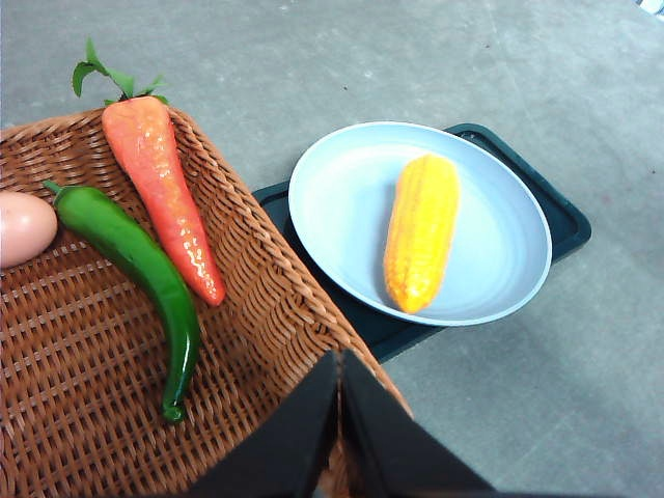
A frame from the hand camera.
Q1. For my lab report, what is the width of the yellow cob? Tell me briefly.
A1. 4.6 cm wide.

